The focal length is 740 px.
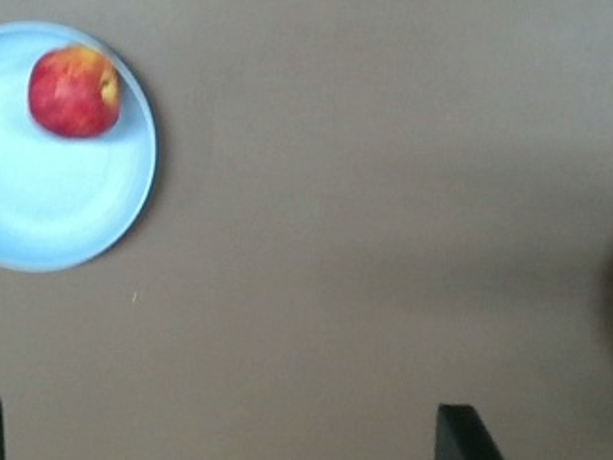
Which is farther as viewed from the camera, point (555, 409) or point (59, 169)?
point (555, 409)

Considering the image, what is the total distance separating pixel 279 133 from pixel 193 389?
9.30 inches

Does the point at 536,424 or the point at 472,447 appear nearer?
the point at 472,447

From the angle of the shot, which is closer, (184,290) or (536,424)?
(184,290)

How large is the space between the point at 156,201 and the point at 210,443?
0.22m

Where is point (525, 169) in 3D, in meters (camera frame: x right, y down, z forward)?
(0.185, -0.052, 0.631)

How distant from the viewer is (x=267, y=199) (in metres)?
0.62

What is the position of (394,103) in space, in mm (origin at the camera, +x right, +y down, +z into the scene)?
(73, -107, 614)

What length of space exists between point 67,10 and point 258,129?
0.19 metres

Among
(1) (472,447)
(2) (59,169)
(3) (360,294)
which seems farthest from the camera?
(3) (360,294)

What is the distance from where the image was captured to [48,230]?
610 mm

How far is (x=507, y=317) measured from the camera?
2.148 feet

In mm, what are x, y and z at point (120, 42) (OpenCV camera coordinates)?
(-155, -156, 591)

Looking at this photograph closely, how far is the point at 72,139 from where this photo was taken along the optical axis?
55.1 centimetres

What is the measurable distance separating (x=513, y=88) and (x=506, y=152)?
0.05 metres

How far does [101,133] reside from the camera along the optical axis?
0.55 meters

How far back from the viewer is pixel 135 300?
634mm

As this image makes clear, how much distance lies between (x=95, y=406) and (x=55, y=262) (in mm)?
138

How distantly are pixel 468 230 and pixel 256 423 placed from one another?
251 millimetres

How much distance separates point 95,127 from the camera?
1.788 feet

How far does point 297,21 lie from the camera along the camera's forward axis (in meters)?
0.60

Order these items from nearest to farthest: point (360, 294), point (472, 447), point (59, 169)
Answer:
1. point (472, 447)
2. point (59, 169)
3. point (360, 294)

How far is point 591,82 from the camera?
0.62 m
